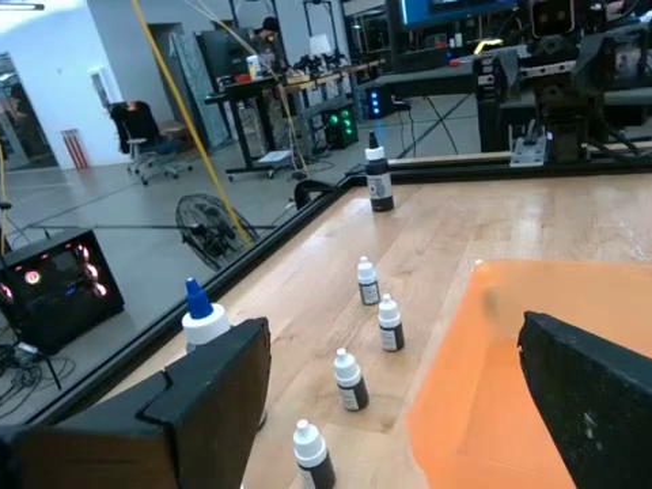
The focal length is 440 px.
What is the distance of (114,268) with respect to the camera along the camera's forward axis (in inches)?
118.42

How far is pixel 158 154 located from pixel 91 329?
150.96 inches

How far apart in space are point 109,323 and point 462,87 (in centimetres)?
206.7

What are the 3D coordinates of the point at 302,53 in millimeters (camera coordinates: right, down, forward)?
(-232, -1918, 4457)

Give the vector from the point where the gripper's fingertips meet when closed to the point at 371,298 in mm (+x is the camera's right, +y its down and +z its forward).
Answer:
(30, 33, 329)

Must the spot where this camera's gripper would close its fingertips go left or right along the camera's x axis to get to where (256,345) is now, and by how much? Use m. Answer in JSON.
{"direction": "left", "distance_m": 0.031}

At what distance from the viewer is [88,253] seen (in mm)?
2360

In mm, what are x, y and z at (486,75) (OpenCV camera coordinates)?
(195, -204, 521)

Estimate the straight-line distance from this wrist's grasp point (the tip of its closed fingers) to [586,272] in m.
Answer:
0.26

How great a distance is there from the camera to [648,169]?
60.0 cm

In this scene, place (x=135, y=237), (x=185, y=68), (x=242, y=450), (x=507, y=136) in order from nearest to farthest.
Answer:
(x=242, y=450), (x=507, y=136), (x=135, y=237), (x=185, y=68)

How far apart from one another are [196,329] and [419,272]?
270 millimetres

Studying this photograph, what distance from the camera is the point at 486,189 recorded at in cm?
66.4

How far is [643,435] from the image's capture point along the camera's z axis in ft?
0.21

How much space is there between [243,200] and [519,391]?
376.7cm

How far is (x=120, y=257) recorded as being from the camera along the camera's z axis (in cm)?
318.9

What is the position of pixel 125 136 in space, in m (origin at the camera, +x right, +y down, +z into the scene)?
(-2.434, -1.316, 5.511)

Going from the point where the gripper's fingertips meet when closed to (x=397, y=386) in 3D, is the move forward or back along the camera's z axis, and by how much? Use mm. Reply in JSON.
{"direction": "forward", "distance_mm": 215}

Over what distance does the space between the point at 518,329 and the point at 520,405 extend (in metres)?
0.08

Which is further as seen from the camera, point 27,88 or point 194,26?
point 27,88

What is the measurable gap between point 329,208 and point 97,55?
5627mm

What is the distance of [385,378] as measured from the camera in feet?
1.10

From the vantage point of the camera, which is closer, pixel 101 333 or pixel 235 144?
pixel 101 333

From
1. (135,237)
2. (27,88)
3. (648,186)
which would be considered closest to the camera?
(648,186)

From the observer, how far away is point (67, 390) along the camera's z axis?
0.38 metres

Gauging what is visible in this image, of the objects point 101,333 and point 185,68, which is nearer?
point 101,333

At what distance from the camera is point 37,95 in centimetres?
534.0
